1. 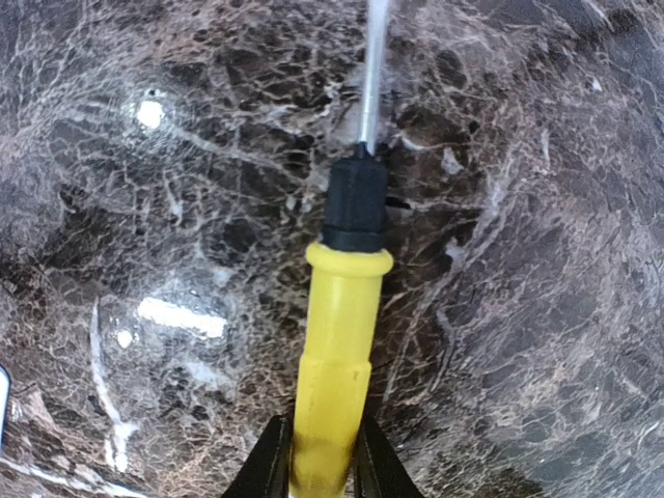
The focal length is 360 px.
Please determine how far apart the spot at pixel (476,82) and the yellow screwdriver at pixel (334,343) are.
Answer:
Around 7.5 centimeters.
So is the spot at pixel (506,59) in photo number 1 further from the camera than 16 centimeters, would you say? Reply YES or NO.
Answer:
NO.
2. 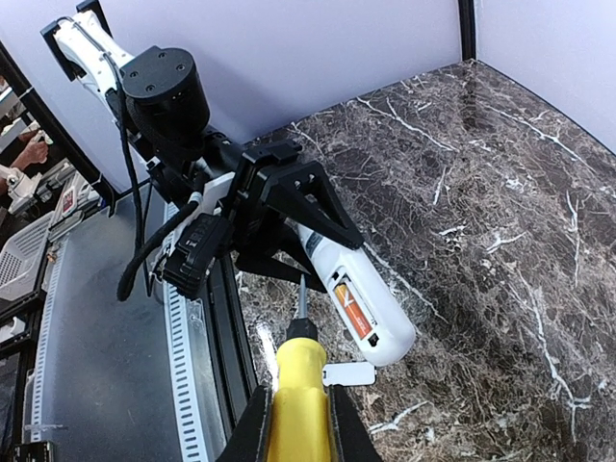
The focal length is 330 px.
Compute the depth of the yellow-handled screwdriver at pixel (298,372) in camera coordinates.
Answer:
It's about 10.1 centimeters away.
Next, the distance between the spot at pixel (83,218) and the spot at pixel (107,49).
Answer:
About 61.0 centimeters apart.
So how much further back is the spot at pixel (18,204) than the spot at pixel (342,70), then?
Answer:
That's about 24.9 centimeters.
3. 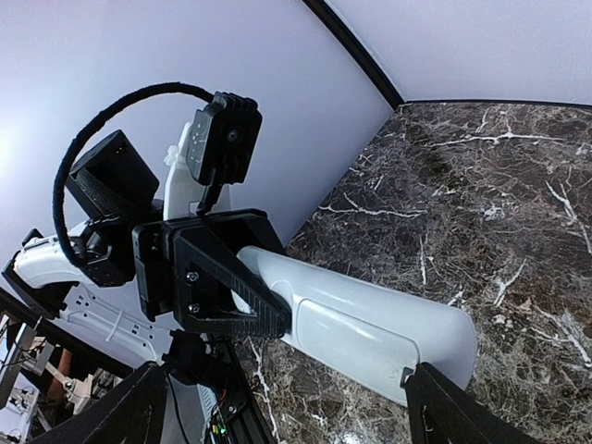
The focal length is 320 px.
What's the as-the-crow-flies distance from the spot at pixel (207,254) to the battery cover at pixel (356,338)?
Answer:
Looks like 9.1 centimeters.
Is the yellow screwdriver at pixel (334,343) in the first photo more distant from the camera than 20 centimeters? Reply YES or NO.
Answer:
NO.
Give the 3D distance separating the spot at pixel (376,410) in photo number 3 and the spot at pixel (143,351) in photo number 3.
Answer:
The distance is about 36.9 centimeters.
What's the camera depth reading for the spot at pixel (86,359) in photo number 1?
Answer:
9.4 centimeters.
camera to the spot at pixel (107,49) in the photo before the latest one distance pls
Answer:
Looks like 29.6 centimeters.
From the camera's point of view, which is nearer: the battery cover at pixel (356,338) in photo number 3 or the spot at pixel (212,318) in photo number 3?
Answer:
Looks like the battery cover at pixel (356,338) in photo number 3.
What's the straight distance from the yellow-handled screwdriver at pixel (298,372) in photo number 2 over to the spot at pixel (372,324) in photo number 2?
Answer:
They're about 12.2 centimeters apart.
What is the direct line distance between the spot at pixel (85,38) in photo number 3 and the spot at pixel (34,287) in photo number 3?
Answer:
It's about 49.2 centimeters.
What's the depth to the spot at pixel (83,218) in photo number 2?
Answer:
Roughly 75.8 centimeters from the viewpoint.
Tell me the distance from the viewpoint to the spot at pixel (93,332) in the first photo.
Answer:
Depth: 9.2 centimeters.
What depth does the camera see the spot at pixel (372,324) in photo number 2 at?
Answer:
Roughly 21.1 centimeters.
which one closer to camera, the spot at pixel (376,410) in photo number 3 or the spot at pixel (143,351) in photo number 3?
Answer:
Going with the spot at pixel (376,410) in photo number 3.
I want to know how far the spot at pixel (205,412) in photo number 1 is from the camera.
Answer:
The depth is 9.7 centimeters.
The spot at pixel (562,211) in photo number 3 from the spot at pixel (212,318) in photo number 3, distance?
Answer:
That's roughly 41.6 centimeters.
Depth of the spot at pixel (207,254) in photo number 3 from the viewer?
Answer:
16.6 centimeters or so.
